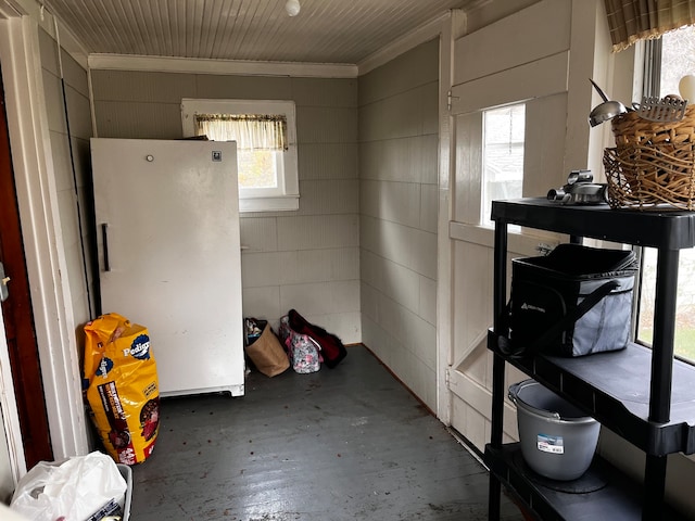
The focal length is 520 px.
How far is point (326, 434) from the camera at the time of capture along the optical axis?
2.99m

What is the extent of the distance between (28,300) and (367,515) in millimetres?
1742

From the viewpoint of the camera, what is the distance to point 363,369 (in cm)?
391

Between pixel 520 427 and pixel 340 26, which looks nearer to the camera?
pixel 520 427

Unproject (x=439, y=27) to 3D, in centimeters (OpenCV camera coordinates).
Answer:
(49, -124, 279)

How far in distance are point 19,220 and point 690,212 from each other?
237 centimetres

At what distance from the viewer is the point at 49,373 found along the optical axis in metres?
2.34

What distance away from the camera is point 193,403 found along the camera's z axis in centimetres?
342

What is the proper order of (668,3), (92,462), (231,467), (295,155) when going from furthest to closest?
(295,155) → (231,467) → (92,462) → (668,3)

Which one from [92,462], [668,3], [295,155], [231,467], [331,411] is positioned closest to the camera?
[668,3]

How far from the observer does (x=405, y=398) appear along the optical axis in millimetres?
3412

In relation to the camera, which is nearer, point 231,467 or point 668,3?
point 668,3

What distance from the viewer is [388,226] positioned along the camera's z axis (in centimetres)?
370

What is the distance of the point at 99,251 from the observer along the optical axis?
3.06 meters

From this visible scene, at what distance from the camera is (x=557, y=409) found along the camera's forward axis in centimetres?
177

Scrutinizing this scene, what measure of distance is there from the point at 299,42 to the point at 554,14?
69.8 inches

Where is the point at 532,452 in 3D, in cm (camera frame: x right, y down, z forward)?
(59, 61, 168)

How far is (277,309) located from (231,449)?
4.96ft

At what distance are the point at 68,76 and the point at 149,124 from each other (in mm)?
839

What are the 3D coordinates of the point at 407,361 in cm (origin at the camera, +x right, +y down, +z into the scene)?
(41, 69, 354)

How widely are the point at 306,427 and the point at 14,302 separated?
1.66 meters

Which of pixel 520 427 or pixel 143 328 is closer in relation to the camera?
pixel 520 427

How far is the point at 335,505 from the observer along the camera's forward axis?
2375 millimetres
